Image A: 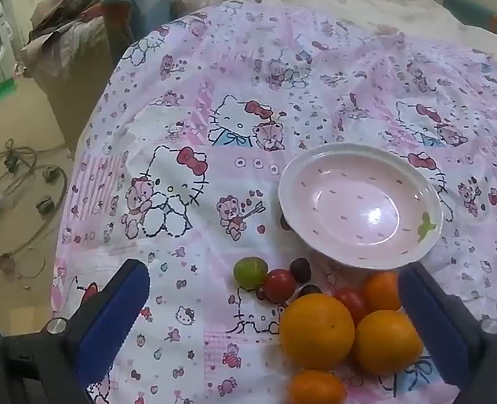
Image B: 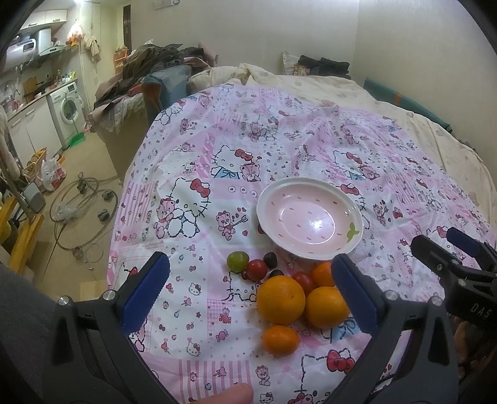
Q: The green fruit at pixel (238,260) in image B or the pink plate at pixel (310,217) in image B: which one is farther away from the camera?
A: Between the green fruit at pixel (238,260) in image B and the pink plate at pixel (310,217) in image B, the one lying at greater depth is the pink plate.
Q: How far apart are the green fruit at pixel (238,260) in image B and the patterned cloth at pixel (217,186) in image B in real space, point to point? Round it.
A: The distance separating the green fruit at pixel (238,260) in image B and the patterned cloth at pixel (217,186) in image B is roughly 6 inches.
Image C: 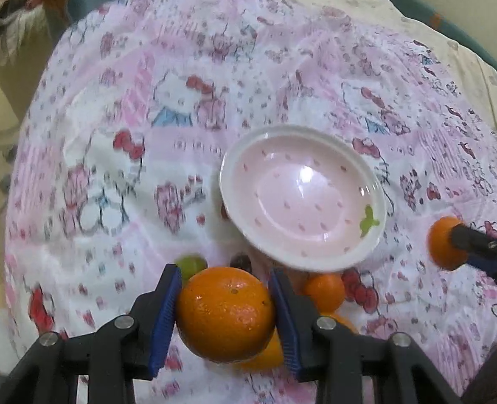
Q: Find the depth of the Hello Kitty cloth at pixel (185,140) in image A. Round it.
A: In camera coordinates, the Hello Kitty cloth at pixel (185,140) in image A has a depth of 15 inches.
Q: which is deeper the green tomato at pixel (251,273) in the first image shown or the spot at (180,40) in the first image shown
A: Of the green tomato at pixel (251,273) in the first image shown and the spot at (180,40) in the first image shown, the more distant from the viewpoint is the spot at (180,40) in the first image shown.
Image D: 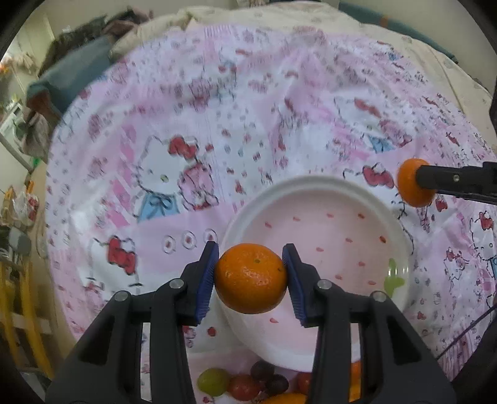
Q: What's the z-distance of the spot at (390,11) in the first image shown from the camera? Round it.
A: The image puts the spot at (390,11) in the first image shown at a depth of 38 inches.
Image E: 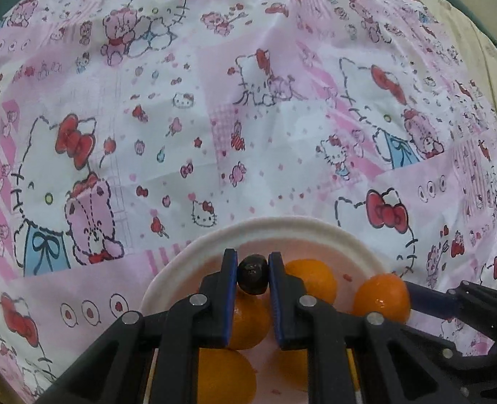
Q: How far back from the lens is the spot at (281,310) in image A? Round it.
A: Measured from the camera, the spot at (281,310) in image A is 10 inches away.
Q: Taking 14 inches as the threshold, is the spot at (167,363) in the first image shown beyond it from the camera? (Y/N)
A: N
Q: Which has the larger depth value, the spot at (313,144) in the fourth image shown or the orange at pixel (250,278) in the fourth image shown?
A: Comparing the orange at pixel (250,278) in the fourth image shown and the spot at (313,144) in the fourth image shown, the more distant object is the spot at (313,144) in the fourth image shown.
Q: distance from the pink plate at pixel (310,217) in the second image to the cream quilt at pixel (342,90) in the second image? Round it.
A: Measured in 3D, the distance from the pink plate at pixel (310,217) in the second image to the cream quilt at pixel (342,90) in the second image is 47 inches.
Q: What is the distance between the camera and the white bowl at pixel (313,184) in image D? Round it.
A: The camera sees the white bowl at pixel (313,184) in image D at a depth of 8 inches.
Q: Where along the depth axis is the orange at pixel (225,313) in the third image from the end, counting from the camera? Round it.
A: Seen from the camera, the orange at pixel (225,313) in the third image from the end lies at a depth of 3 inches.
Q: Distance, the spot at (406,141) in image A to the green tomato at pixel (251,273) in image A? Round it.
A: Measured point to point, the spot at (406,141) in image A and the green tomato at pixel (251,273) in image A are 13 inches apart.
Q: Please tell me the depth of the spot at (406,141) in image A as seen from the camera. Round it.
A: From the lens, the spot at (406,141) in image A is about 16 inches away.
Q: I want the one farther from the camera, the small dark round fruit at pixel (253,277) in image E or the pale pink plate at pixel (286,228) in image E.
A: When the small dark round fruit at pixel (253,277) in image E and the pale pink plate at pixel (286,228) in image E are compared by camera distance, the farther is the pale pink plate.
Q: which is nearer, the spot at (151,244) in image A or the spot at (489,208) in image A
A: Between the spot at (151,244) in image A and the spot at (489,208) in image A, the one closer to the camera is the spot at (151,244) in image A.
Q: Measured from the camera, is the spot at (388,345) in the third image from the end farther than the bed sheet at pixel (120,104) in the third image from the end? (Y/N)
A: N
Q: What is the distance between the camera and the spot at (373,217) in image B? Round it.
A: In camera coordinates, the spot at (373,217) in image B has a depth of 14 inches.
